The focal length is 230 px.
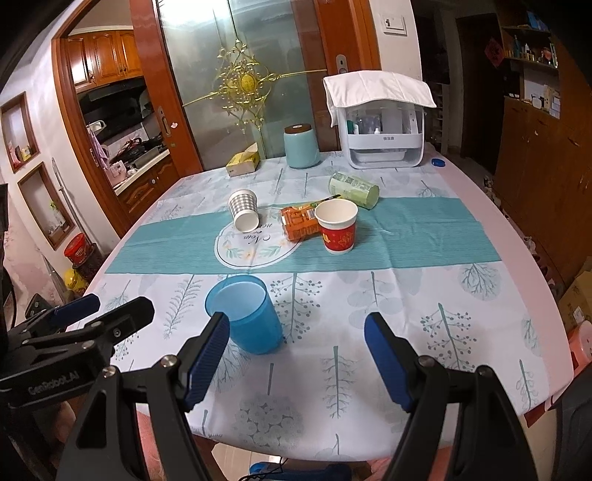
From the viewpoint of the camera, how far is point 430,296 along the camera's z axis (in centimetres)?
29.1

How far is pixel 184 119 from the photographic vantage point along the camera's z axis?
73.3cm

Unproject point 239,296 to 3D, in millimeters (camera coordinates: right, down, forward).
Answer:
(-61, 45, 236)

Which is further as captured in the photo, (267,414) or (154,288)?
(154,288)

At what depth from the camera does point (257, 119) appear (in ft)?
2.47

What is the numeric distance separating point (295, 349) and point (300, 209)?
0.24 meters

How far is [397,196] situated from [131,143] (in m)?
1.98

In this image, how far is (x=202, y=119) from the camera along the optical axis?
29.64 inches

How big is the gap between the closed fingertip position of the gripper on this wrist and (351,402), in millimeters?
168

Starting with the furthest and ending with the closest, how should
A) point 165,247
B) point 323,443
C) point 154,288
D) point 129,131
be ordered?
point 129,131
point 165,247
point 154,288
point 323,443

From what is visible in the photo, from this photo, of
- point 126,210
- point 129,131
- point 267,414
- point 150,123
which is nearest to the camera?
point 267,414

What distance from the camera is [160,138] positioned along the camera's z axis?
5.584ft

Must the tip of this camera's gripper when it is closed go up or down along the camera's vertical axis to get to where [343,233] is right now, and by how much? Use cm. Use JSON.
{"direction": "up", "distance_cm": 7.1}

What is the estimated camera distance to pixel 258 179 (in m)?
0.69

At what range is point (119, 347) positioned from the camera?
305 mm

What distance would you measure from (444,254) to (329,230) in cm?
21.5

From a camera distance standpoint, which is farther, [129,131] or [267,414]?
[129,131]

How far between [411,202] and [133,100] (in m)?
2.73

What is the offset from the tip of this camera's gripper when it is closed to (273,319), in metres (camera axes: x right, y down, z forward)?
(-0.028, 0.037, 0.122)

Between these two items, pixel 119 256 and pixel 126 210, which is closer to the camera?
pixel 119 256

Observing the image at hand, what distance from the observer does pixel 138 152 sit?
55.20 inches

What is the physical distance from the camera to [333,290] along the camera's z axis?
1.105 ft

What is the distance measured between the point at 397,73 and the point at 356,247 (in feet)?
1.74

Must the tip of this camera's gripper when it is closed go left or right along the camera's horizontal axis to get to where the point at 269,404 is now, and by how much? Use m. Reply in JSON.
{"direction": "left", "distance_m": 0.034}

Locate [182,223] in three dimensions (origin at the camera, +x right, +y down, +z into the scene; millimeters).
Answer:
(-321, -90, 579)

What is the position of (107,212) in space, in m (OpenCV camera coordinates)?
(-1.232, -0.277, 1.073)

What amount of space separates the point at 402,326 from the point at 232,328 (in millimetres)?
216
